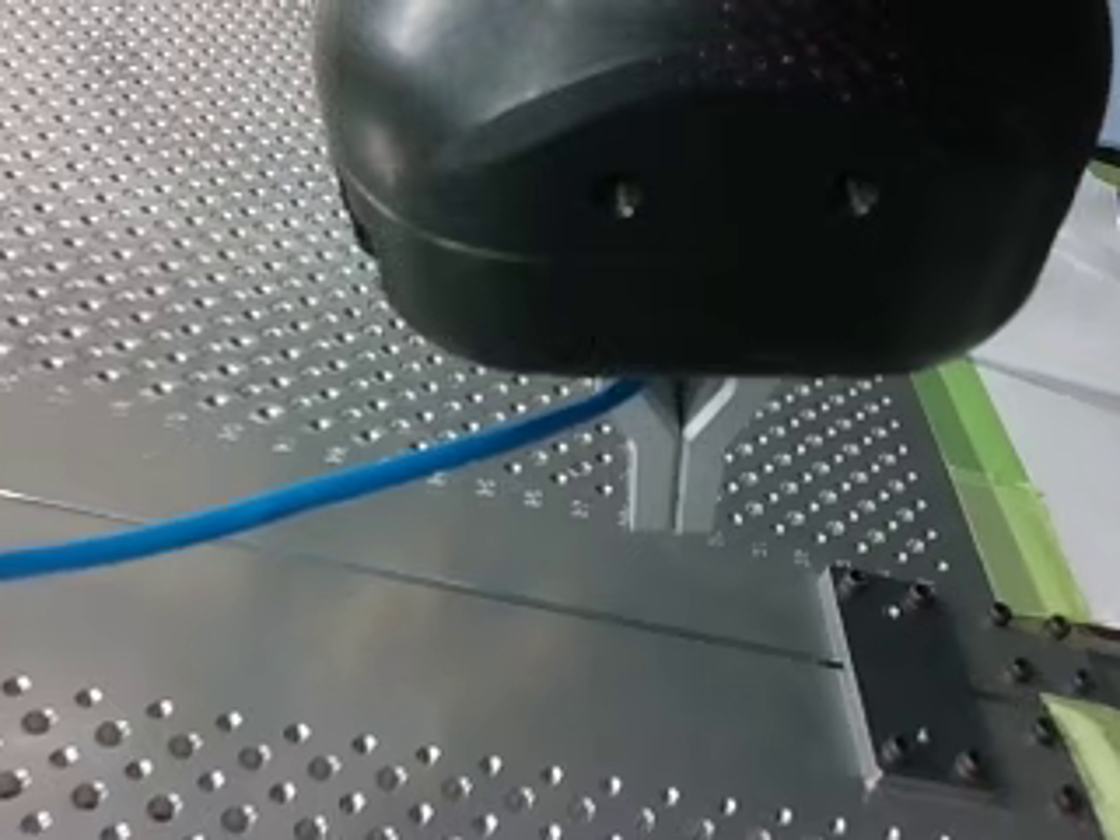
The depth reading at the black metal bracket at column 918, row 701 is 41 cm.
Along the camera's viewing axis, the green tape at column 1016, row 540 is 51 cm out.
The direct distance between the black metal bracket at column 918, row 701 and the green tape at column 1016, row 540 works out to 14 cm.
